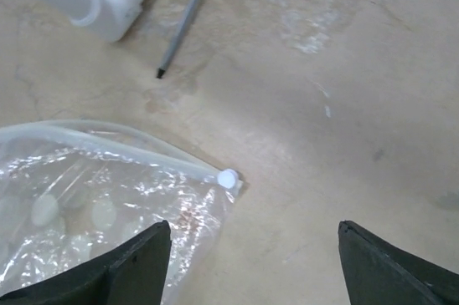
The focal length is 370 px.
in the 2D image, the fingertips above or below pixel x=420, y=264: Above
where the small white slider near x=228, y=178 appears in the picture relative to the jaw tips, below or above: Above
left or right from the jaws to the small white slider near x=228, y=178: Left
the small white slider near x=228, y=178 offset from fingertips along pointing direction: 115 mm
